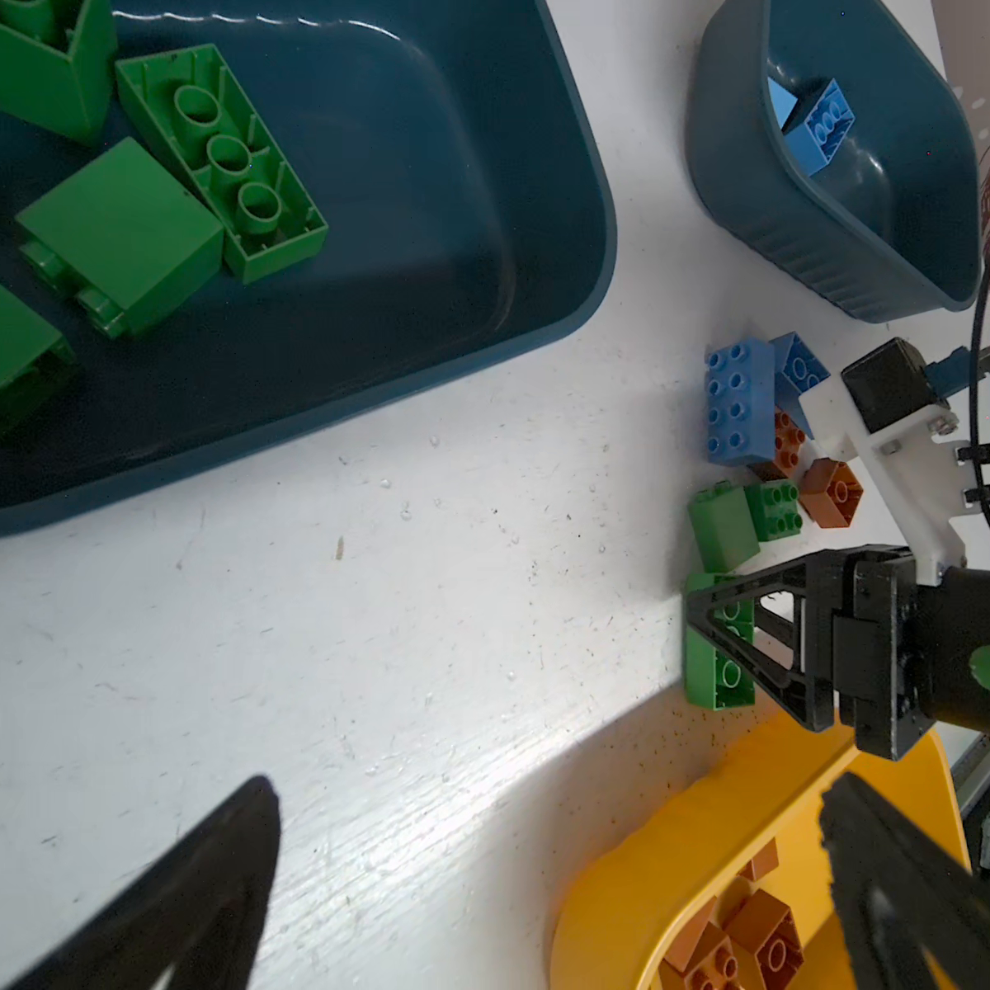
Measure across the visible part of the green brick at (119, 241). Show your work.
Actual span: about 4.7 cm
Edge pixels: (60, 294), (182, 187)
Apparent span = sqrt((182 - 60)^2 + (294 - 187)^2) = 162 px
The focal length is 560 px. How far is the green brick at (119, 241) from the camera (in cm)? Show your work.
Depth = focal length * actual span / apparent span = 560 * 4.7 / 162 = 16.2 cm
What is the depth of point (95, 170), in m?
0.16
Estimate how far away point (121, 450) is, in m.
0.18
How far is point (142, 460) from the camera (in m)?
0.18
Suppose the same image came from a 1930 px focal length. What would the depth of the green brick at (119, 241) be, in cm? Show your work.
Depth = focal length * actual span / apparent span = 1930 * 4.7 / 162 = 56.0 cm
